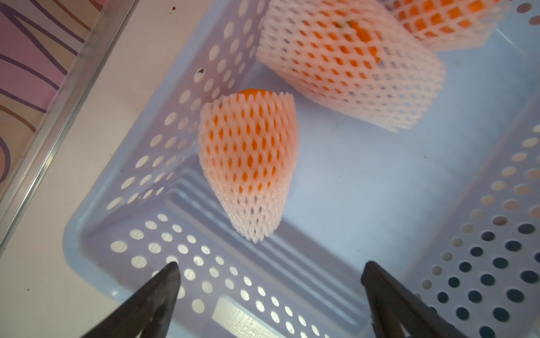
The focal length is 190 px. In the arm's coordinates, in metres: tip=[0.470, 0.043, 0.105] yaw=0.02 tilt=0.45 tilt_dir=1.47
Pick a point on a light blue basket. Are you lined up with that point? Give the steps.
Light blue basket: at (398, 200)
Spot straight below the gripper: (267, 236)
Error right in the image ≈ 0.129 m
Error up in the image ≈ 0.017 m
Image right, in the arm's axes = (cos(yaw), sin(yaw)) = (cos(0.02), sin(0.02)) = (1.000, 0.020)
Image up, in the arm's axes = (-sin(yaw), cos(yaw)) = (-0.020, 1.000)
Move = error right × image right + error up × image up = 0.129 × (1.000, 0.020) + 0.017 × (-0.020, 1.000) = (0.129, 0.020) m
Target = tip + move = (0.470, 0.043) + (0.129, 0.020) = (0.599, 0.063) m
Distance to move = √(0.129² + 0.020²) = 0.131 m
Lined up (within 0.02 m)? 0.131 ≥ 0.02, so no
